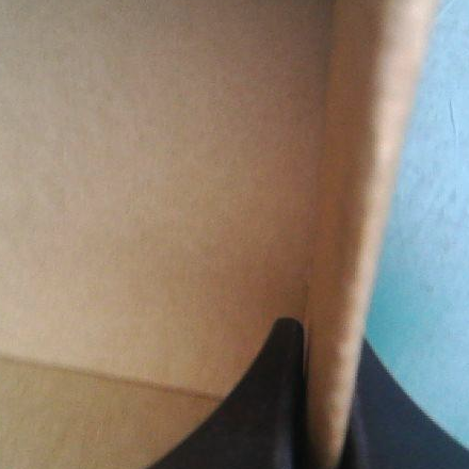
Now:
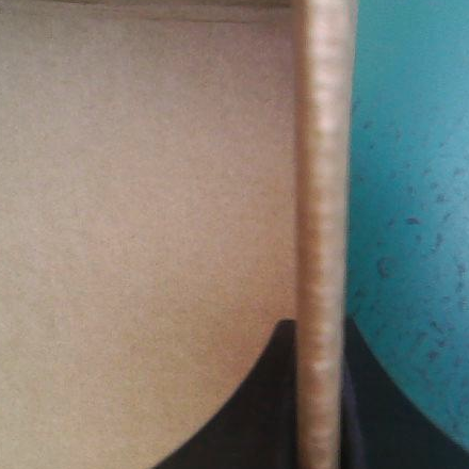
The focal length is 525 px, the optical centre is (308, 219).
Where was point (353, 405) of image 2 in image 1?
on the gripper
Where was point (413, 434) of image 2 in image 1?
on the gripper
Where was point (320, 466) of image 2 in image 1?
moved
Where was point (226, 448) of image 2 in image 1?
on the gripper
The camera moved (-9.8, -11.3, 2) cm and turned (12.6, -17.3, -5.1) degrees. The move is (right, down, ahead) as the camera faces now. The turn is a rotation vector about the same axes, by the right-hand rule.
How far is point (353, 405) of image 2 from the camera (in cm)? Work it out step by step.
Same point in image 1: it moves with the camera, so can't triangulate
Estimated depth ≈ 8.2 cm
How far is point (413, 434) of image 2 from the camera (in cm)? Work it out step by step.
Same point in image 1: it moves with the camera, so can't triangulate
Estimated depth ≈ 7.5 cm
